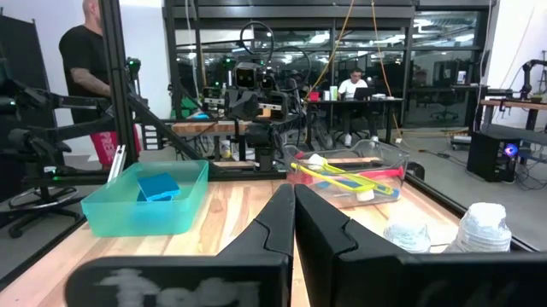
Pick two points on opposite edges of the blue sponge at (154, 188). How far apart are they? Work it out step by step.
Real size ≈ 6.6 cm
Opposite edges: (141, 191), (176, 184)
Size in the image = √((176 - 141)² + (191 - 184)²) = 36 px
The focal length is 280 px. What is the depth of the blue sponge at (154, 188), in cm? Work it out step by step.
Depth = focal length × real size / size in the image = 280 × 6.6 / 36 = 51.3 cm
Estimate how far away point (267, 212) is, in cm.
7.9
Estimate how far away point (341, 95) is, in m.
4.053
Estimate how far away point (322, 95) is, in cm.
402.0
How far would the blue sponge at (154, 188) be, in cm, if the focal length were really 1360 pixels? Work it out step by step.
Depth = focal length × real size / size in the image = 1360 × 6.6 / 36 = 249.3 cm
